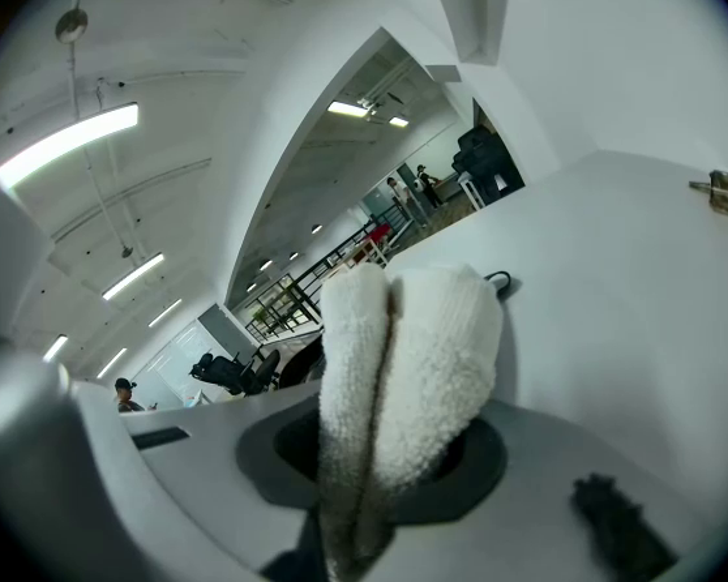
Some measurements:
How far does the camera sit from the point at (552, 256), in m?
0.229 metres
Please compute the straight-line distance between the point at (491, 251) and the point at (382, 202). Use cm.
585.5 centimetres
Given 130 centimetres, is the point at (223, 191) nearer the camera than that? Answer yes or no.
No
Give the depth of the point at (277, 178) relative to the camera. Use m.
2.131 metres
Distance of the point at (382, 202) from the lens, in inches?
221.1 inches
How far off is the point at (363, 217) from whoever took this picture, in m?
5.607 metres
